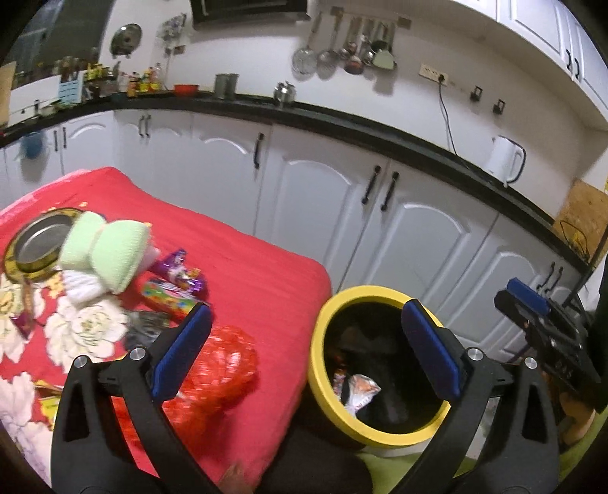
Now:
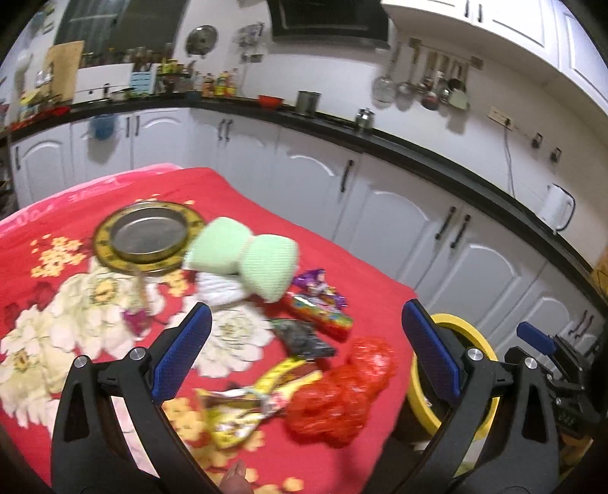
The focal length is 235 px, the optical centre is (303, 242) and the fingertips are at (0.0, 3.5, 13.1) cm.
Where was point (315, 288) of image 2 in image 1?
[171, 273]
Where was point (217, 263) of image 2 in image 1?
[75, 259]
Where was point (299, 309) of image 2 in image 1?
[149, 298]
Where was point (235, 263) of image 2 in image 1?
[87, 256]
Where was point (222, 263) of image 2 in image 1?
[78, 258]
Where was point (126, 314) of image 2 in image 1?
[13, 320]
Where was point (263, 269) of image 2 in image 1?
[109, 258]
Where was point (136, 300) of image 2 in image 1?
[20, 305]
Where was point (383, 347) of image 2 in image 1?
[238, 339]
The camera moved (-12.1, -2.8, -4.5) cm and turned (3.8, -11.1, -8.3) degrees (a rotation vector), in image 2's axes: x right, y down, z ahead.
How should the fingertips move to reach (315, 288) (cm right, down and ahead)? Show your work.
Same point in image 1: (171, 273)
Lens distortion: too large to triangulate
Depth ≈ 30.2 cm
Right of the camera ≈ 1.5 cm
Down from the camera ≈ 6.1 cm
From the fingertips = (right, down, depth) - fingertips = (1.5, 6.1, 30.2) - (0.0, 3.5, 13.1) = (1.5, 2.6, 17.1) cm
Between the fingers? no
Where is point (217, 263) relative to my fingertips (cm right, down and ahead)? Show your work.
Same point in image 1: (75, 259)
Lens distortion: too large to triangulate
Depth ≈ 25.7 cm
Right of the camera ≈ -10.0 cm
Down from the camera ≈ 2.5 cm
From the fingertips = (right, down, depth) - fingertips = (-10.0, 2.5, 25.7) - (0.0, 3.5, 13.1) = (-10.0, -1.0, 12.6) cm
Between the fingers? no
